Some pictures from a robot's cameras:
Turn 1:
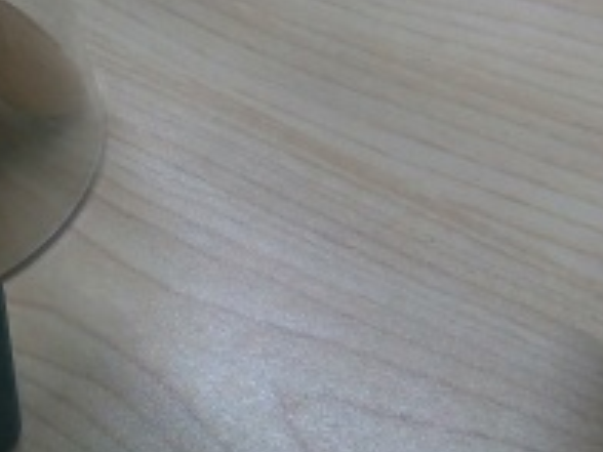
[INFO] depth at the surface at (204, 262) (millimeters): 109
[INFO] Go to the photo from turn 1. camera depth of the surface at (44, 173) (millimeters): 105
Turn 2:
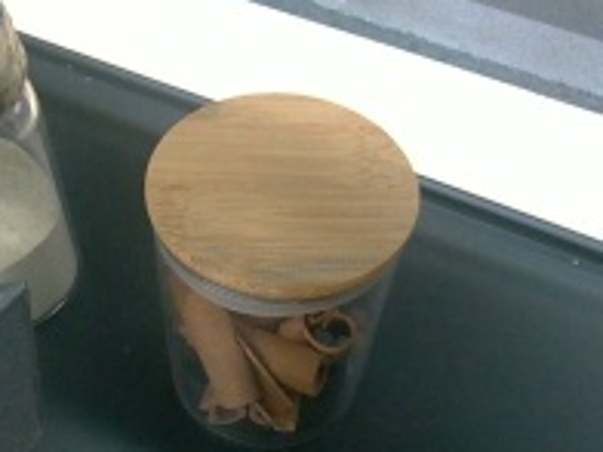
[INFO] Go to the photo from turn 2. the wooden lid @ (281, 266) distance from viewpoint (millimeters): 150
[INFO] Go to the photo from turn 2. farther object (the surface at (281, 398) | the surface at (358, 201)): surface at (281, 398)
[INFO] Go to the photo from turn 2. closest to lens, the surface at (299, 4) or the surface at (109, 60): surface at (109, 60)
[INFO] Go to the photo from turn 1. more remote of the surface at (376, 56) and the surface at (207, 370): surface at (376, 56)
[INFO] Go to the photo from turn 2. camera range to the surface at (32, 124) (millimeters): 192
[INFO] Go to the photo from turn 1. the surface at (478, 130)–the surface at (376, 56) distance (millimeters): 25
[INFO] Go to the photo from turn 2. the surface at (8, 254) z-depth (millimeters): 203
